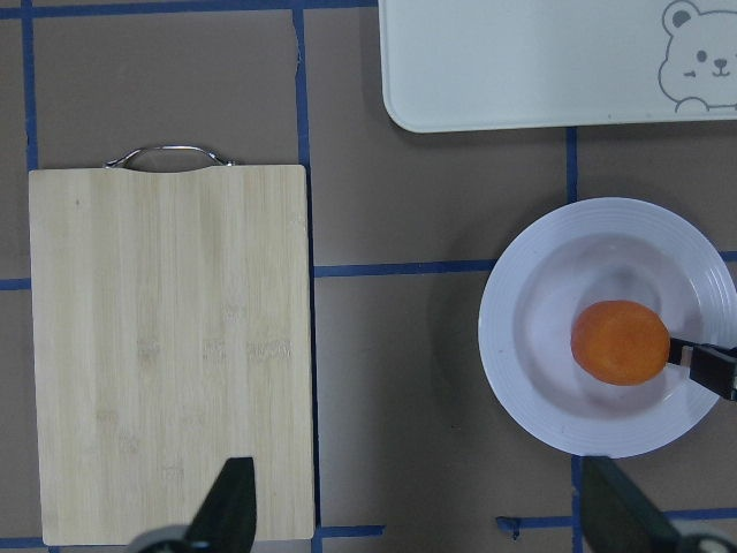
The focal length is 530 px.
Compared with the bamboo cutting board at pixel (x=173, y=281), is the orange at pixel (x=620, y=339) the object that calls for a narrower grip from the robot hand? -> yes
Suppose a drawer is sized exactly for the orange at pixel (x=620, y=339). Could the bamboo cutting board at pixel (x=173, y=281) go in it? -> no
